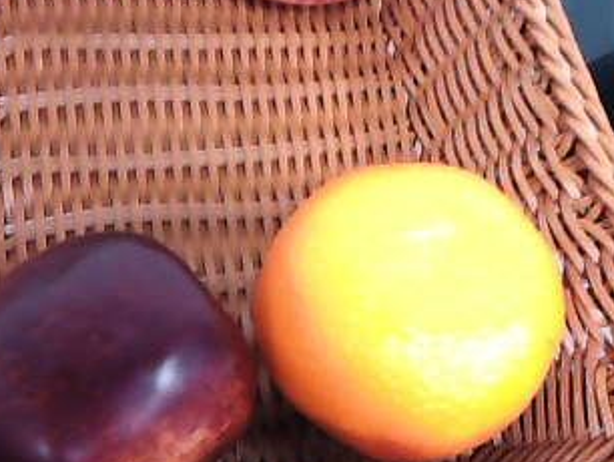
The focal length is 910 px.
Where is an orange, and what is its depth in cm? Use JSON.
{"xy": [412, 298], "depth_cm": 20.5}
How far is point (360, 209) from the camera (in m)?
0.215
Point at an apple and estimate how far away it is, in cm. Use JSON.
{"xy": [95, 382], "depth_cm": 18.1}
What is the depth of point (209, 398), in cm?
19.4
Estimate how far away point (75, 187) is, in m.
0.264
